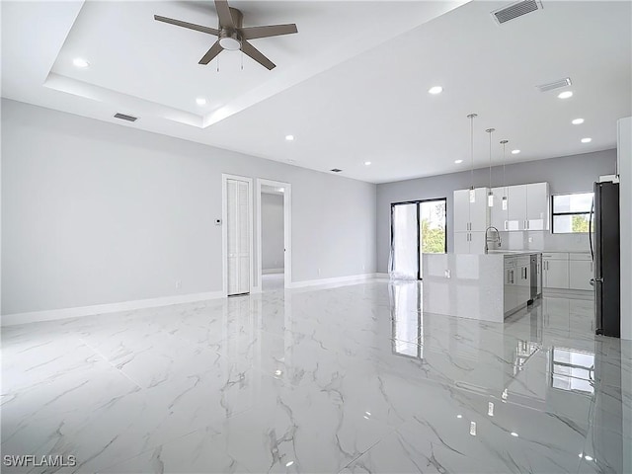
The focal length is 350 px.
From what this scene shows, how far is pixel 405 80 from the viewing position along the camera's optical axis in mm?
4125

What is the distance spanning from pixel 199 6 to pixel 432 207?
8111 millimetres

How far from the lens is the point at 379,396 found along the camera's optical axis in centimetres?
235

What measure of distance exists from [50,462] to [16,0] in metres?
3.39

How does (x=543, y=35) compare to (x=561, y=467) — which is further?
(x=543, y=35)

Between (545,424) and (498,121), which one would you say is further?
(498,121)

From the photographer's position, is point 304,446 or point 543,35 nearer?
point 304,446

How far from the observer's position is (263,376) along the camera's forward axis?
2730 mm

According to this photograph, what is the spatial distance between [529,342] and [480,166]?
5983mm

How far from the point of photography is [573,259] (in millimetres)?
6926

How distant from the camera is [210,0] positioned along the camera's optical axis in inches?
122

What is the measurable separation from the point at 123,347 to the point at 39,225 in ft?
8.51

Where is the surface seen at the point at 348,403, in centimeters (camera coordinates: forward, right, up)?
(225, 21, -106)

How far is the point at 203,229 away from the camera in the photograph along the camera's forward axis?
669cm

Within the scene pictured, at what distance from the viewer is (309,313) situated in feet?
17.2

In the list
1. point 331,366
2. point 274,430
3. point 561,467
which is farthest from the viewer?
point 331,366

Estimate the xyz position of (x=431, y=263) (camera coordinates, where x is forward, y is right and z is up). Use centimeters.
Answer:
(518, 169, -38)

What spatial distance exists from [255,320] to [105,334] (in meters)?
1.78

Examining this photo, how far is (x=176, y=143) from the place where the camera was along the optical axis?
6379 millimetres

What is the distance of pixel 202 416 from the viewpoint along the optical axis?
2.11 m

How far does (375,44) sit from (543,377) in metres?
3.26

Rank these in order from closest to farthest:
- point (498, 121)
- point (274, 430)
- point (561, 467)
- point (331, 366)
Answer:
point (561, 467) < point (274, 430) < point (331, 366) < point (498, 121)

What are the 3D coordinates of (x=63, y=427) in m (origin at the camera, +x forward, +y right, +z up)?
(2.01, -1.44, -1.08)
